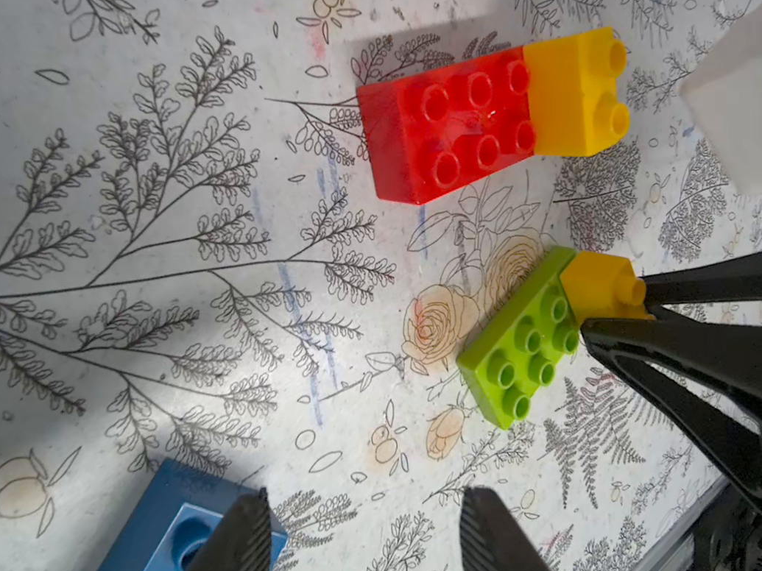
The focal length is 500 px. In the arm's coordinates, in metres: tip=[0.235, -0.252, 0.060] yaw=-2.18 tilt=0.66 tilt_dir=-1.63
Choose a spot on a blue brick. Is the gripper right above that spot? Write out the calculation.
Blue brick: pixel (185, 501)
Spot straight below the gripper: (257, 404)
Offset right in the picture ≈ -0.025 m
Offset up in the picture ≈ -0.009 m
Picture right, in the arm's axes = (cos(yaw), sin(yaw)) = (cos(-2.18), sin(-2.18)) = (-0.572, -0.820)
Picture up, in the arm's axes = (-sin(yaw), cos(yaw)) = (0.820, -0.572)
Move = offset right × picture right + offset up × picture up = -0.025 × (-0.572, -0.820) + (-0.009) × (0.820, -0.572) = (0.007, 0.026) m
New position = tip + move = (0.235, -0.252) + (0.007, 0.026) = (0.242, -0.226) m
Length of the move = √(0.007² + 0.026²) = 0.027 m
Lined up (within 0.02 m)? 0.027 ≥ 0.02, so no
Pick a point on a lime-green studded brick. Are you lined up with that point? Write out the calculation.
Lime-green studded brick: pixel (528, 335)
Spot straight below the gripper: (257, 404)
Offset right in the picture ≈ 0.095 m
Offset up in the picture ≈ 0.003 m
Picture right, in the arm's axes = (cos(yaw), sin(yaw)) = (cos(-2.18), sin(-2.18)) = (-0.572, -0.820)
Picture up, in the arm's axes = (-sin(yaw), cos(yaw)) = (0.820, -0.572)
Move = offset right × picture right + offset up × picture up = 0.095 × (-0.572, -0.820) + 0.003 × (0.820, -0.572) = (-0.052, -0.080) m
New position = tip + move = (0.235, -0.252) + (-0.052, -0.080) = (0.183, -0.332) m
Length of the move = √((-0.052)² + (-0.080)²) = 0.095 m
Lined up (within 0.02 m)? 0.095 ≥ 0.02, so no
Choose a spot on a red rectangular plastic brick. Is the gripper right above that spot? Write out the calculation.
Red rectangular plastic brick: pixel (450, 130)
Spot straight below the gripper: (257, 404)
Offset right in the picture ≈ 0.050 m
Offset up in the picture ≈ 0.069 m
Picture right, in the arm's axes = (cos(yaw), sin(yaw)) = (cos(-2.18), sin(-2.18)) = (-0.572, -0.820)
Picture up, in the arm's axes = (-sin(yaw), cos(yaw)) = (0.820, -0.572)
Move = offset right × picture right + offset up × picture up = 0.050 × (-0.572, -0.820) + 0.069 × (0.820, -0.572) = (0.028, -0.080) m
New position = tip + move = (0.235, -0.252) + (0.028, -0.080) = (0.263, -0.332) m
Length of the move = √(0.028² + (-0.080)²) = 0.085 m
Lined up (within 0.02 m)? 0.085 ≥ 0.02, so no
